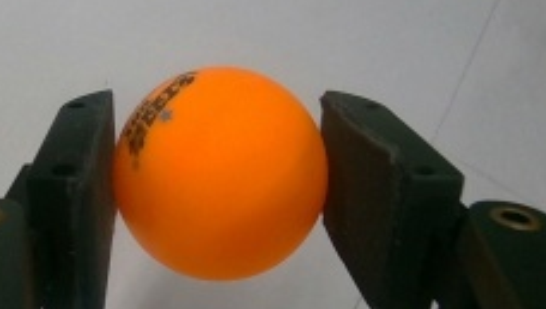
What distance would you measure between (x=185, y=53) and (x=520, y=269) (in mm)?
149

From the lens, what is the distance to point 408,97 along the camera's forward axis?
0.215 metres

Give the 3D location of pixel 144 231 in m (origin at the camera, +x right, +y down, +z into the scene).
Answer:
(-0.026, 0.016, 0.102)

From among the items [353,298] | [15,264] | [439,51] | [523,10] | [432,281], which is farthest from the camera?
[523,10]

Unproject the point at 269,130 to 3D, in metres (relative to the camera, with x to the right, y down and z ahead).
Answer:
(-0.001, -0.005, 0.102)

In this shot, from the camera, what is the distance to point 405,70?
22.2 centimetres

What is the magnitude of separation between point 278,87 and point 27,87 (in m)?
0.104

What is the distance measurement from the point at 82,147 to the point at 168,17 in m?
0.127

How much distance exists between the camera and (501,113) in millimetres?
224

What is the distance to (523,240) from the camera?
0.257 ft

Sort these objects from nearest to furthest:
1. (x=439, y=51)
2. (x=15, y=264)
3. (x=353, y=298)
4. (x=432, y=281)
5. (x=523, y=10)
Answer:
1. (x=15, y=264)
2. (x=432, y=281)
3. (x=353, y=298)
4. (x=439, y=51)
5. (x=523, y=10)

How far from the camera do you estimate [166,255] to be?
10.3cm

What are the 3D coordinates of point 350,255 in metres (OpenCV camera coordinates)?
(0.015, 0.020, 0.104)

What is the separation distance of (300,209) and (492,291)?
4.0 cm

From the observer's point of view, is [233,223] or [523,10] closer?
[233,223]

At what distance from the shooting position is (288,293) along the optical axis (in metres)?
0.161

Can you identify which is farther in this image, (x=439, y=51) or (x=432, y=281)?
(x=439, y=51)

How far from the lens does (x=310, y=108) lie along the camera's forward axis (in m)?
0.199

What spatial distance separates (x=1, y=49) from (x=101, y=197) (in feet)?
0.381

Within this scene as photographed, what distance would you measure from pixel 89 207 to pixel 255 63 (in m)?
0.132

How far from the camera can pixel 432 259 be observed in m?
0.091

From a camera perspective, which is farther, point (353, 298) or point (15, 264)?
point (353, 298)

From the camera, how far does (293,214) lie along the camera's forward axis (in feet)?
0.340
